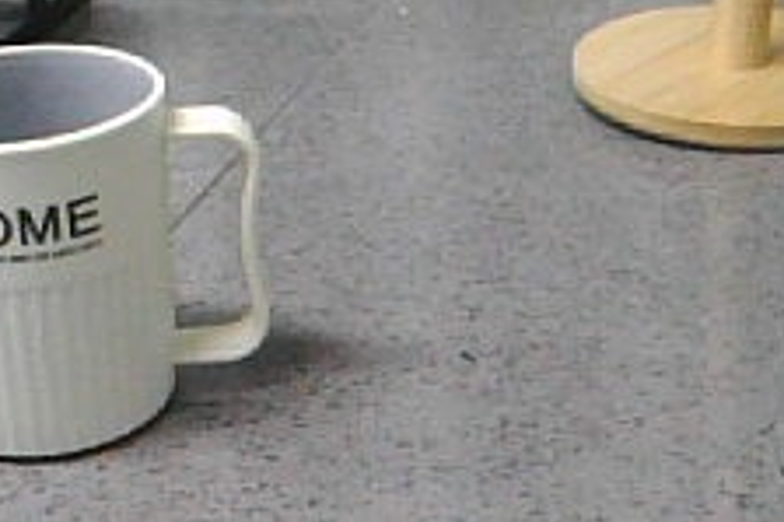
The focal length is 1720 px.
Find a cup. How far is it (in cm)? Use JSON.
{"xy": [19, 155], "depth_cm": 43.7}
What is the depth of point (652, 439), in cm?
46.8
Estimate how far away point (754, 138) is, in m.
0.630
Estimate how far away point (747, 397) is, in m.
0.483
